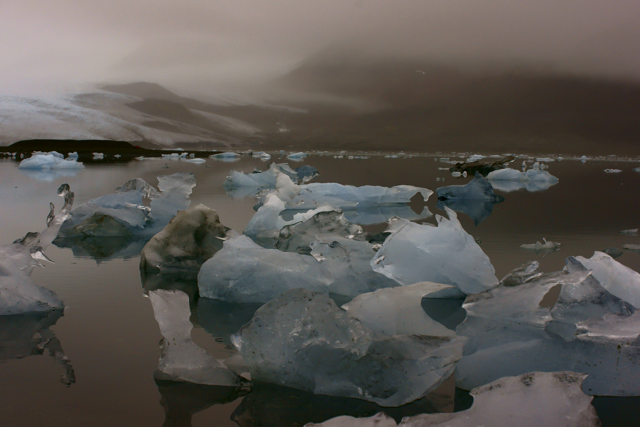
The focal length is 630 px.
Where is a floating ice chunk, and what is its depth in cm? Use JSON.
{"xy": [341, 351], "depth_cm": 419.8}
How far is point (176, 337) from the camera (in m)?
4.410
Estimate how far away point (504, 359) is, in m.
4.254
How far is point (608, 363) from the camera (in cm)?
414.5
